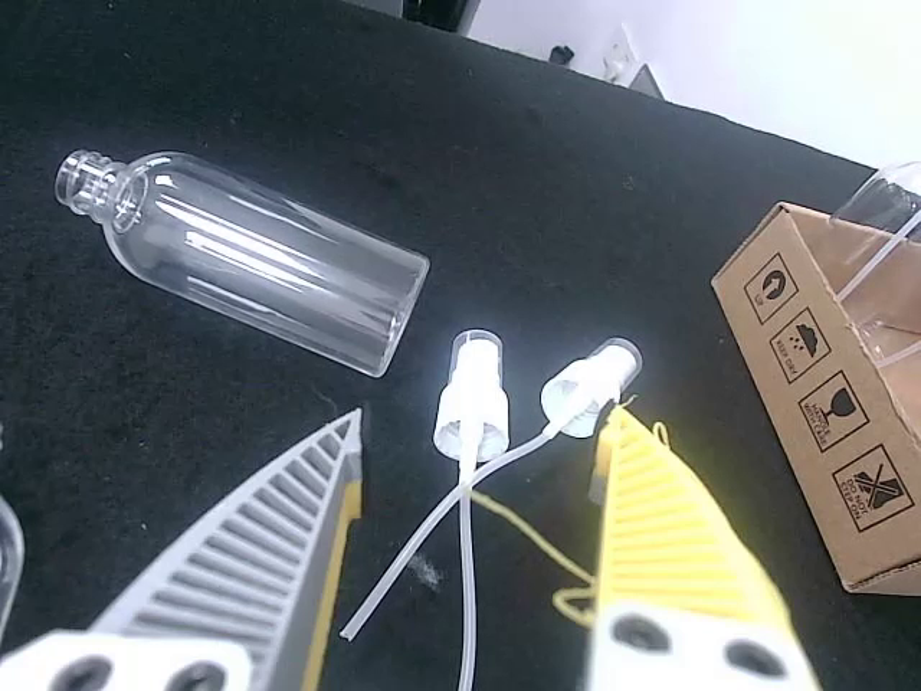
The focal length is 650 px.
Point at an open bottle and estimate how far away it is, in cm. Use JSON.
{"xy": [261, 265], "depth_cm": 20.5}
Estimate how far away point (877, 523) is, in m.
0.222
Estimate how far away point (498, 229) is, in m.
0.303
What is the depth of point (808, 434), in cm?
25.7
